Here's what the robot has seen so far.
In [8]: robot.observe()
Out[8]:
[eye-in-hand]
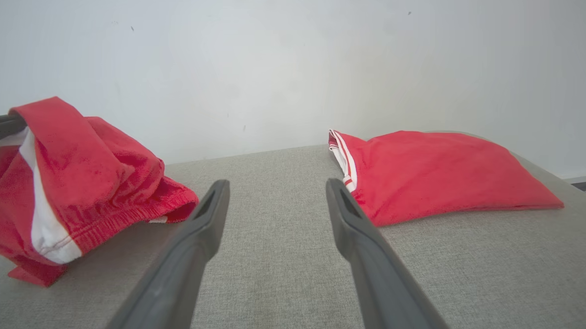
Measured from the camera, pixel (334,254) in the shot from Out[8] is 220 mm away.
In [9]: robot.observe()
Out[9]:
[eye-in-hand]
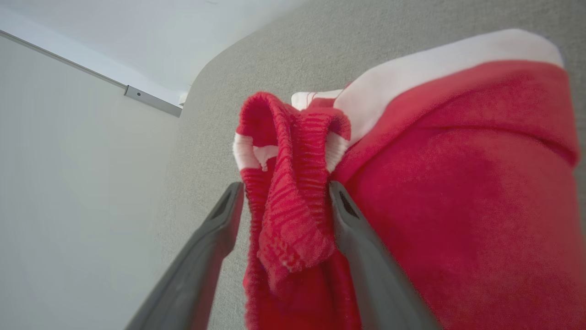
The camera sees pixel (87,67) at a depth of 682 mm.
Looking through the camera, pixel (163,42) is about 514 mm away.
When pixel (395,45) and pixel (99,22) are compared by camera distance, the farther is pixel (99,22).
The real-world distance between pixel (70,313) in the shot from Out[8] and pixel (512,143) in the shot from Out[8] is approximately 879 mm.
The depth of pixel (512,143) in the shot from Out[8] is 620 mm.
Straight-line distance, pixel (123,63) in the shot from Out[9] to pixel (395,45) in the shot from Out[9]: 752 mm.
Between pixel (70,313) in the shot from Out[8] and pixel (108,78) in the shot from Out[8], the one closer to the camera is pixel (70,313) in the shot from Out[8].
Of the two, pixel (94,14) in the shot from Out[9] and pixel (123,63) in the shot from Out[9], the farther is pixel (123,63) in the shot from Out[9].
